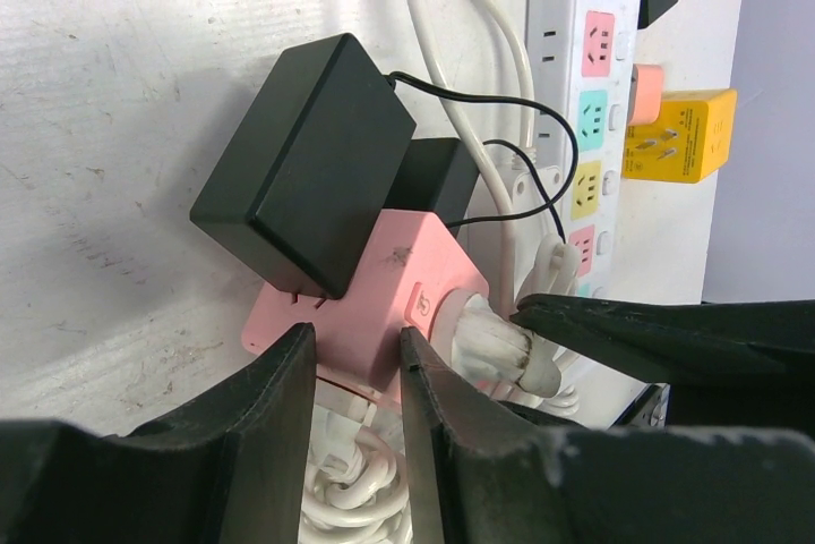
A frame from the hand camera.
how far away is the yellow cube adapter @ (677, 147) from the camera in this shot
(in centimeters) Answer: Around 37 cm.
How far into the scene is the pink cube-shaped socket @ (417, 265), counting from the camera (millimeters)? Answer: Around 153 mm.
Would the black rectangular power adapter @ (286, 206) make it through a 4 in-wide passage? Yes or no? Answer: Yes.
